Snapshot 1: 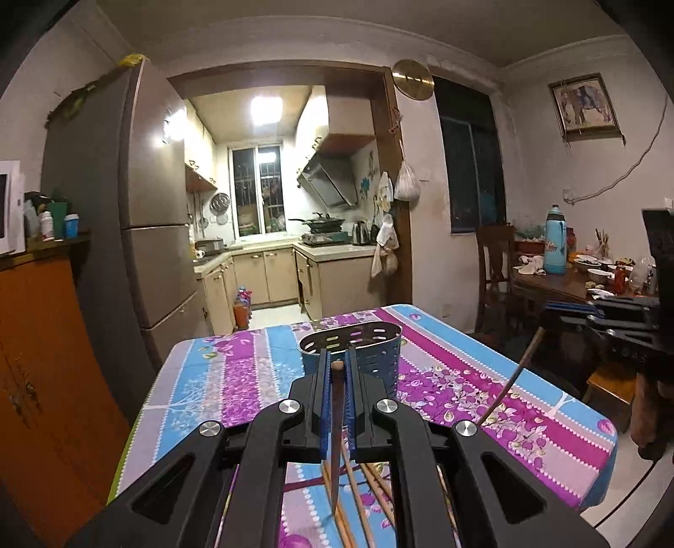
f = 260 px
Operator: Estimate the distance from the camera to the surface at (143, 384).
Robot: 0.752 metres
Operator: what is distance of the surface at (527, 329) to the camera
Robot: 1.762 metres
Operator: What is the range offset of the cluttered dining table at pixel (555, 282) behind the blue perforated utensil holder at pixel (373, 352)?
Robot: 0.528 metres
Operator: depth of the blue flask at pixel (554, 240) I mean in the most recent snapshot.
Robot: 0.951 metres
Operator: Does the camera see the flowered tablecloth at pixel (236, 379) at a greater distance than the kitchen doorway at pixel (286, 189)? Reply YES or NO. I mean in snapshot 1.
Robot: NO
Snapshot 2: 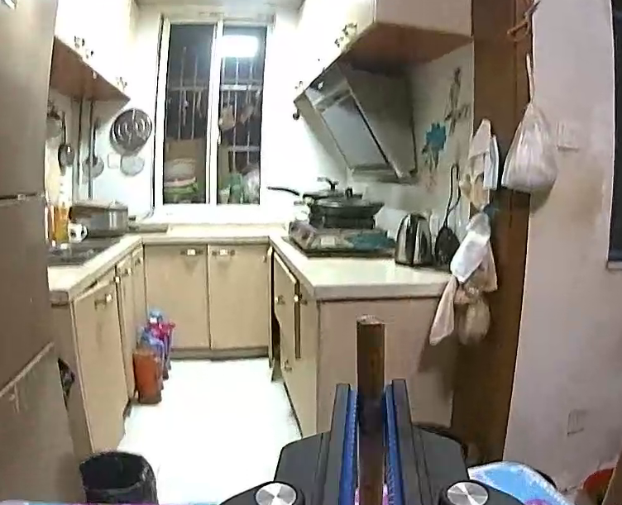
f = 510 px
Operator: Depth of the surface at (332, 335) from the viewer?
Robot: 1.655 metres
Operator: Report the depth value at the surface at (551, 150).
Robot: 1.356 metres
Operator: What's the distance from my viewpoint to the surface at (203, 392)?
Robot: 2.666 metres
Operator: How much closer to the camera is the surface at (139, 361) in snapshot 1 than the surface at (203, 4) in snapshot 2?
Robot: 2.463 metres
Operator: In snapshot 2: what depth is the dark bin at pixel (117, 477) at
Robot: 1.469 metres
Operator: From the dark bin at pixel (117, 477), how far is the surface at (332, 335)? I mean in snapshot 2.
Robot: 0.866 metres
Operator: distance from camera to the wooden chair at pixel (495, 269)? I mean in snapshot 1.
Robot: 1.832 metres
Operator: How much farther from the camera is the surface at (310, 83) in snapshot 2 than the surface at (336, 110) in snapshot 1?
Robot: 1.078 metres
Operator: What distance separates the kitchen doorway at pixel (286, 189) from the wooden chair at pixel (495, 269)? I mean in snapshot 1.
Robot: 2.905 metres
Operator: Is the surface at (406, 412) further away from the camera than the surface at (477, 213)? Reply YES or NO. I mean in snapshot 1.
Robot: NO
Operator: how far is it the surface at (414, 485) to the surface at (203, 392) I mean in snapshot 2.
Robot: 2.747 metres
